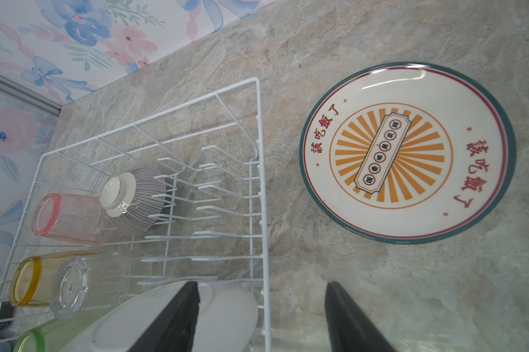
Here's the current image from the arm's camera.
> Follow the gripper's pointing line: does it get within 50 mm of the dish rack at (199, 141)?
Nope.
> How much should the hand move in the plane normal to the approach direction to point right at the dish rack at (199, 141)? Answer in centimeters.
11.3 to the left, 5.2 down
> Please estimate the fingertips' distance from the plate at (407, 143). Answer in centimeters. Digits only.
24.1
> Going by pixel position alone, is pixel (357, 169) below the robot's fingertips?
Nope.
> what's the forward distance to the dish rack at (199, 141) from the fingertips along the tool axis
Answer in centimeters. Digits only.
33.0
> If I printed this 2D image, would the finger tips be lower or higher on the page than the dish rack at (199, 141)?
Lower.
